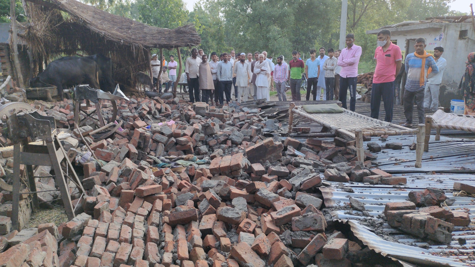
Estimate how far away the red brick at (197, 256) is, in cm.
263.1
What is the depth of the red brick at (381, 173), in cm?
379.3
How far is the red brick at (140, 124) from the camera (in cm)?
635.2
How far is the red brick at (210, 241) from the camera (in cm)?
282.0
